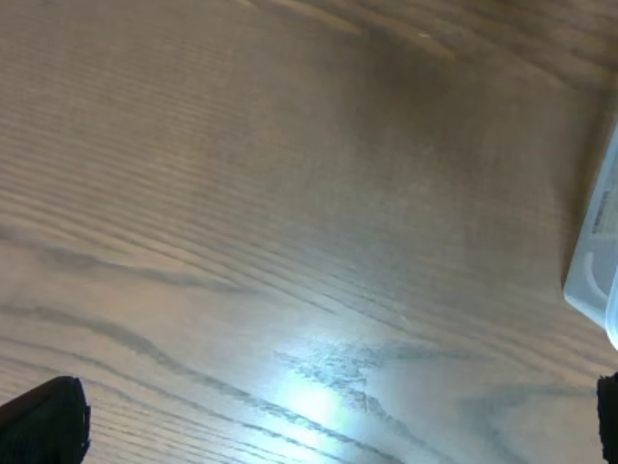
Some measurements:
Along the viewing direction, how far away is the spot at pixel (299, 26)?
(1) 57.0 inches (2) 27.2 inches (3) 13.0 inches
3
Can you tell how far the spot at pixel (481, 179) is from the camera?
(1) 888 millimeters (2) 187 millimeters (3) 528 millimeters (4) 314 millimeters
4
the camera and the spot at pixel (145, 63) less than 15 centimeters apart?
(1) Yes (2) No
2
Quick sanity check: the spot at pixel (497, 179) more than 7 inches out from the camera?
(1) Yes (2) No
1
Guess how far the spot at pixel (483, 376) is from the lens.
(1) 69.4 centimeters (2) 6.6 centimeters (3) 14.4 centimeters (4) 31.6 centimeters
4
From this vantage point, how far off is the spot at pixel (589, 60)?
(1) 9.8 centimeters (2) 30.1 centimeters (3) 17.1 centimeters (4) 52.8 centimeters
2
